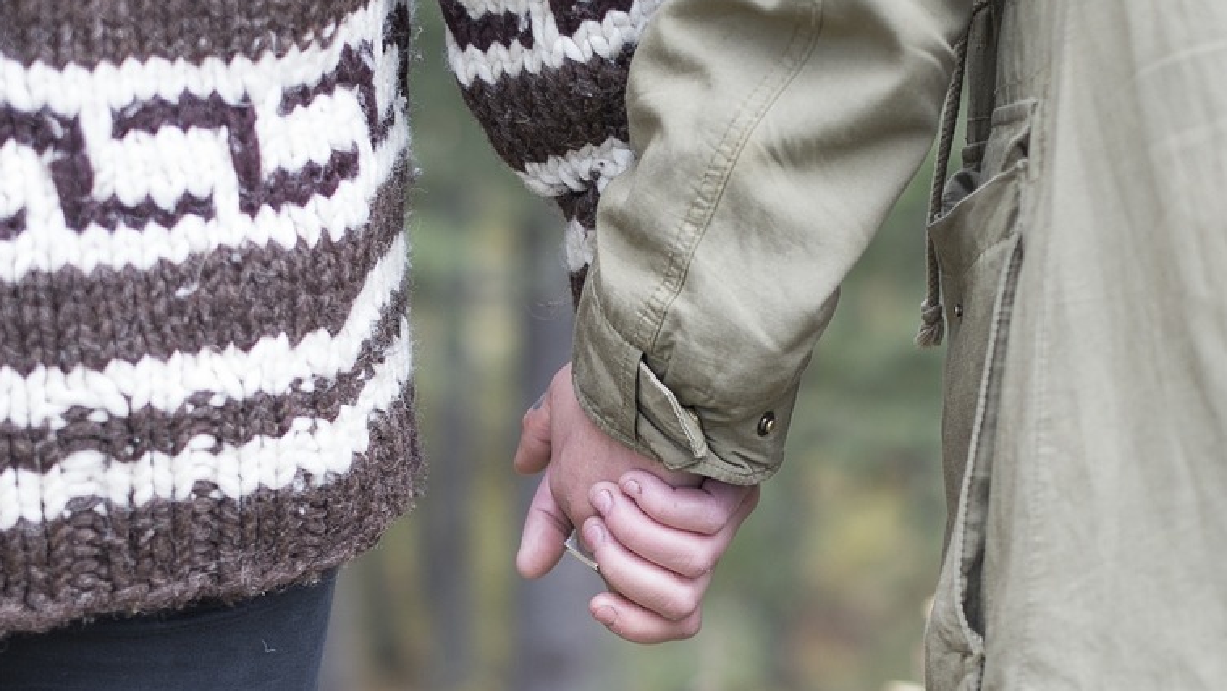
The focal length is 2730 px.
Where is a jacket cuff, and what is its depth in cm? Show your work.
Pixel: (665, 415)
Opposite edges: (573, 355), (775, 470)
Size in pixels = sqrt((775 - 573)^2 + (470 - 355)^2) = 232 px
Physical size ≈ 11.6 cm
Distance = focal length * physical size / size in pixels = 2730 * 11.6 / 232 = 136.5 cm
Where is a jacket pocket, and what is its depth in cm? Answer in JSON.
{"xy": [972, 415], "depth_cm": 130.7}
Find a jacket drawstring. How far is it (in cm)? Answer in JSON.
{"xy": [944, 172], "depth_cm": 135.7}
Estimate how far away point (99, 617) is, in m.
1.26
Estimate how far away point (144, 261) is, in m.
1.24
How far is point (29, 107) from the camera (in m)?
1.22
